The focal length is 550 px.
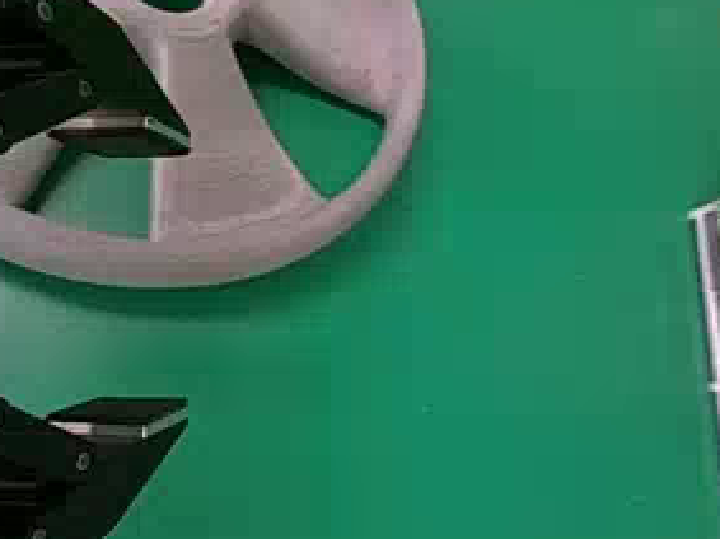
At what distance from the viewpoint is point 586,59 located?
472mm

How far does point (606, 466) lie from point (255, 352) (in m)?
0.256

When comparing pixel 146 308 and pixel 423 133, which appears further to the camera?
pixel 423 133

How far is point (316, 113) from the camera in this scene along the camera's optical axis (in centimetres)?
33.2

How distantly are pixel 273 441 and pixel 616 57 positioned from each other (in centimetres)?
45.7

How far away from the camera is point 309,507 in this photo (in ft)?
0.906

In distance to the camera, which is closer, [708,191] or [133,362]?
[133,362]

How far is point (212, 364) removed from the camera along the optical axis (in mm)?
275

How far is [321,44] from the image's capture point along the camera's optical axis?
0.318 metres

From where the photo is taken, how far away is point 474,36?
1.368 feet

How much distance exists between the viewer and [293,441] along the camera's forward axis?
0.281 meters

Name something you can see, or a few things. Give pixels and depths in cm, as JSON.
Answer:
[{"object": "wheel", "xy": [227, 158], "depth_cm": 27.9}]

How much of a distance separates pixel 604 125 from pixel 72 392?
1.420 ft

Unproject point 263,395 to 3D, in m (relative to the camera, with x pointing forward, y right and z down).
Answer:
(0.282, -0.047, 0.063)

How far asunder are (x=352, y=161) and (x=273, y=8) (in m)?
0.091

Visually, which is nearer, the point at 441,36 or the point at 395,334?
the point at 395,334

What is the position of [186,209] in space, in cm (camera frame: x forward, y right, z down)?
(27.0, -8.0, -2.8)

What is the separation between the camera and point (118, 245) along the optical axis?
23.3cm
